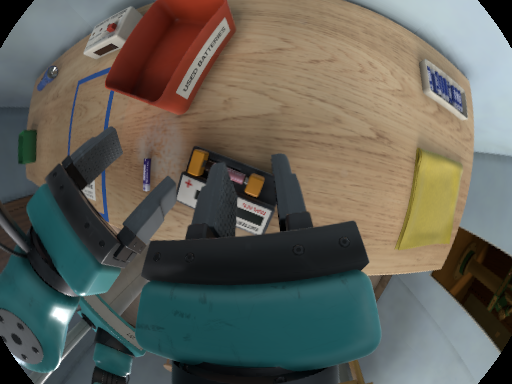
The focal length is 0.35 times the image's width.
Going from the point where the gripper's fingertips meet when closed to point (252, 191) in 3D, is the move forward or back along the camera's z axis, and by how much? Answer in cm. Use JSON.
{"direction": "forward", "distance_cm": 3.6}

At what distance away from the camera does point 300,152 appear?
186 mm

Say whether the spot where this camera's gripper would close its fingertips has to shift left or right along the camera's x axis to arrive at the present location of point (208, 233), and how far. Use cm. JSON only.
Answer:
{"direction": "left", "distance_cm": 2.1}

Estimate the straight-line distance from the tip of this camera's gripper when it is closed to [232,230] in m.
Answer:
0.041

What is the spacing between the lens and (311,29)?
0.150 meters

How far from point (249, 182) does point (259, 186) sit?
10mm

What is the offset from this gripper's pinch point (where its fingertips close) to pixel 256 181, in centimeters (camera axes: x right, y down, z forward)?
(0.3, 0.0, 3.4)

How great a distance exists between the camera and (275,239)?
0.214ft

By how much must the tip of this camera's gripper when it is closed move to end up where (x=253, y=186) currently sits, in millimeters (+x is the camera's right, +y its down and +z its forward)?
(0, 5, 35)

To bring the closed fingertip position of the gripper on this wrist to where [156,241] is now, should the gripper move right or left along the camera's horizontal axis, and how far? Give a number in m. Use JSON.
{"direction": "left", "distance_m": 0.045}

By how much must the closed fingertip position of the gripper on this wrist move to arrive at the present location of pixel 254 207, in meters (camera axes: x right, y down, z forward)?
(0.001, 0.026, 0.049)

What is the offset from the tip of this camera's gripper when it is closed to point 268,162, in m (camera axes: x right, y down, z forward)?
(0.016, -0.022, 0.061)

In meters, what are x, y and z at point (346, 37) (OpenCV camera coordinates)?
(0.119, -0.203, 0.147)

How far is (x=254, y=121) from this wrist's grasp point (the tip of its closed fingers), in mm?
85

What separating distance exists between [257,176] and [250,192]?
1.7cm

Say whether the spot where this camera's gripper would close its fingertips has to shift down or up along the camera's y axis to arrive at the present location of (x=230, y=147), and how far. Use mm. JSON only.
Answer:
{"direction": "up", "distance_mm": 39}

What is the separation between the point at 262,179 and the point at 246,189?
18 mm

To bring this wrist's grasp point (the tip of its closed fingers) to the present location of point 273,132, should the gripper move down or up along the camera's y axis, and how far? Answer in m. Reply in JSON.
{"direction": "up", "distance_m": 0.055}

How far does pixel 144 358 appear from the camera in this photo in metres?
1.159

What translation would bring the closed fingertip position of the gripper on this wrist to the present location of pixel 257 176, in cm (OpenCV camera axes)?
(0.4, -0.5, 3.9)
